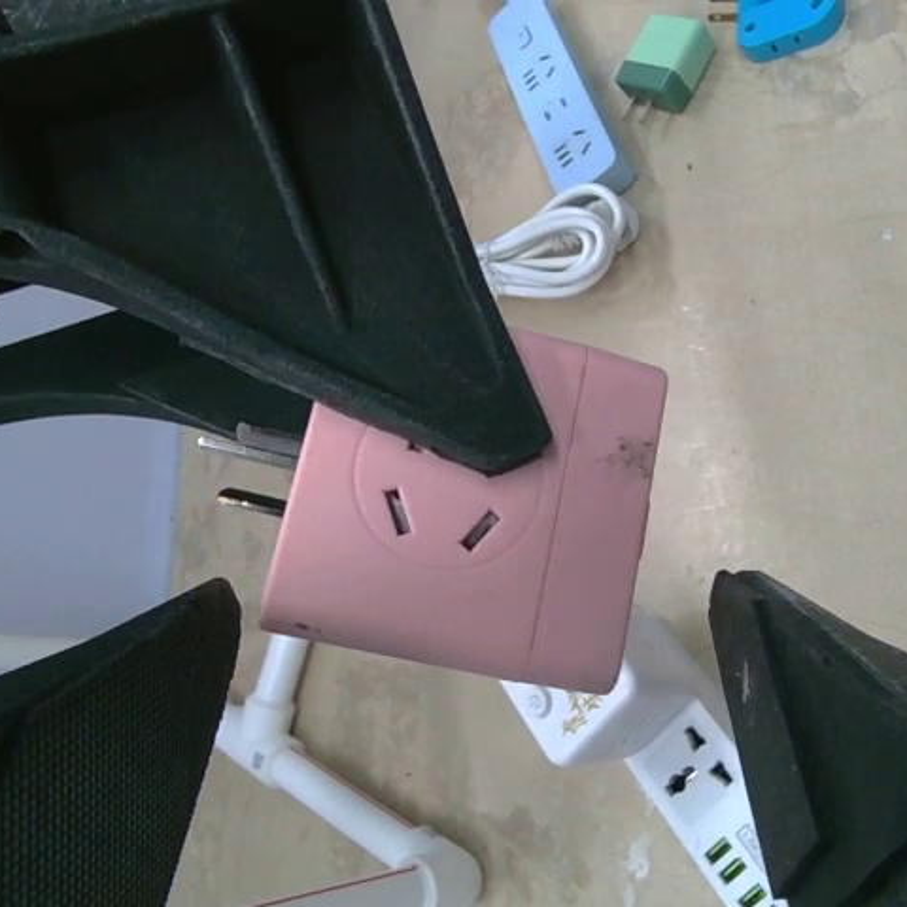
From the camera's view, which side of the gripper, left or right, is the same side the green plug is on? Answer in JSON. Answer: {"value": "right"}
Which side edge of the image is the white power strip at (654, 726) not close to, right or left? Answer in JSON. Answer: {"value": "left"}
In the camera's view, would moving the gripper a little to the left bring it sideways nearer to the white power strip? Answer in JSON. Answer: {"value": "no"}
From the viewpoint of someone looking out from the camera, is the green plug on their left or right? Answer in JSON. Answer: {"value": "right"}
